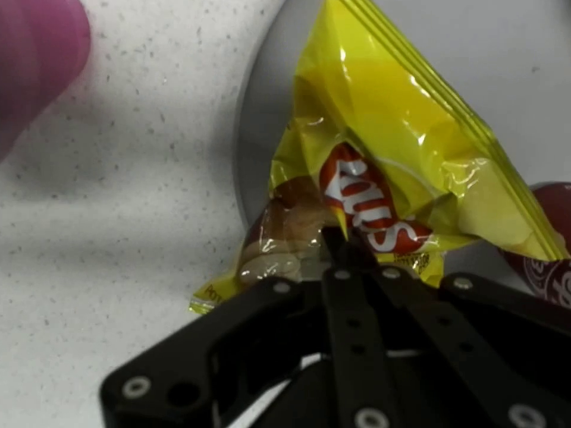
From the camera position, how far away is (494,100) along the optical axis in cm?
21.8

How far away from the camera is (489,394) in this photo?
76 mm

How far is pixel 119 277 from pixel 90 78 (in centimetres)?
11.8

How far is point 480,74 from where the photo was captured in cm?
21.1

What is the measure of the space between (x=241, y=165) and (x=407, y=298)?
12.7 cm

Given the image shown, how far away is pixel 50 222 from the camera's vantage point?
0.239 m

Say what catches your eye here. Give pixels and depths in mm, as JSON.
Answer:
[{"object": "chip bag", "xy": [384, 148], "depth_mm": 138}]

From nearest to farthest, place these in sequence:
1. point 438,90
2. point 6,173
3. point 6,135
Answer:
point 6,135
point 438,90
point 6,173

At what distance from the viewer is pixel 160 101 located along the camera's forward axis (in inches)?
8.32

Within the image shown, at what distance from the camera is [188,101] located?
212mm

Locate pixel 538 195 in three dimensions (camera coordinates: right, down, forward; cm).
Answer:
(13.1, -1.0, 23.3)

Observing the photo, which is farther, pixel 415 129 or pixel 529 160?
pixel 529 160

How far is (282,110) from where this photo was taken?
21.0 cm

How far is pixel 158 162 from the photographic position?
22.7 centimetres

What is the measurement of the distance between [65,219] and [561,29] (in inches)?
10.50

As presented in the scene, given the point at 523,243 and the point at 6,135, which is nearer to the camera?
the point at 6,135

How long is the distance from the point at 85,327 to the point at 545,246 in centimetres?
25.9

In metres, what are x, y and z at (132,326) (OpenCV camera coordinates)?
(-0.100, 0.073, 0.279)
